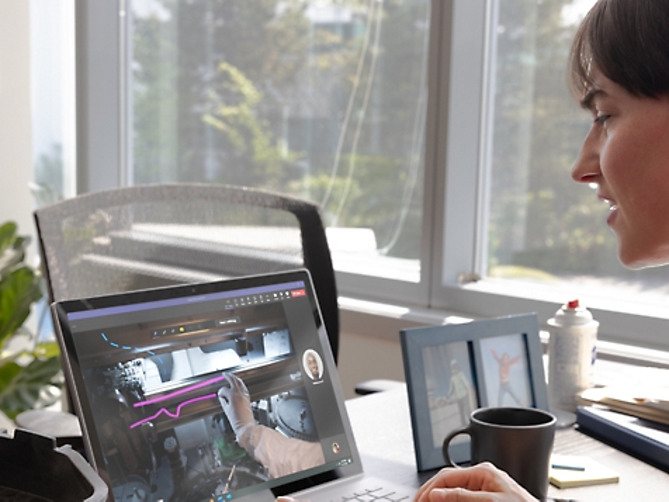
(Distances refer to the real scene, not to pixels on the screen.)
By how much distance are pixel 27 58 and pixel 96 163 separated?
421mm

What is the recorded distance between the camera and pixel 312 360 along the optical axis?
3.68 ft

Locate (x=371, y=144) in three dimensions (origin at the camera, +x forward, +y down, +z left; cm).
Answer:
(270, -30, -11)

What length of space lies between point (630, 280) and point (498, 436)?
4.43ft

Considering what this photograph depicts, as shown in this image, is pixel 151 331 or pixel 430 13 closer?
pixel 151 331

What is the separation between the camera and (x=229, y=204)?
5.99ft

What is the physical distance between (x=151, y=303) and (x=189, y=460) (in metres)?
0.17

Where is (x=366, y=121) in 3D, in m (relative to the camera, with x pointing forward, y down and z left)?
(2.71, -0.37, -0.09)

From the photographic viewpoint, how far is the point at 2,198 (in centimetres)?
316

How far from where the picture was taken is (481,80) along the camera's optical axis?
7.95ft

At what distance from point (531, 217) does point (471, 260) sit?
0.68ft

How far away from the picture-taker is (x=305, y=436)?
1078 mm

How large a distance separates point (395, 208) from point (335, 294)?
0.86 metres

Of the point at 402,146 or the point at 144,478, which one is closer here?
the point at 144,478

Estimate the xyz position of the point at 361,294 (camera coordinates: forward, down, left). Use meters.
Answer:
(2.69, 0.12, -0.08)

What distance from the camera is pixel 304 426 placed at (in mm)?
1083

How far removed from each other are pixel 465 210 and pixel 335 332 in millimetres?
801

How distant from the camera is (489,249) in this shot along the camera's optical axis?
251 centimetres

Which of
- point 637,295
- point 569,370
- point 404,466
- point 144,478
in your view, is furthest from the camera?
point 637,295

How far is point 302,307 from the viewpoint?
3.75 ft

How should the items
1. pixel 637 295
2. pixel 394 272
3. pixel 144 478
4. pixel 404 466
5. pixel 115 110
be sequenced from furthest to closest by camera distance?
pixel 115 110, pixel 394 272, pixel 637 295, pixel 404 466, pixel 144 478

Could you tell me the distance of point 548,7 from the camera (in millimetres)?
2305

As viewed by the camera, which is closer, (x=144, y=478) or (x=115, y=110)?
(x=144, y=478)
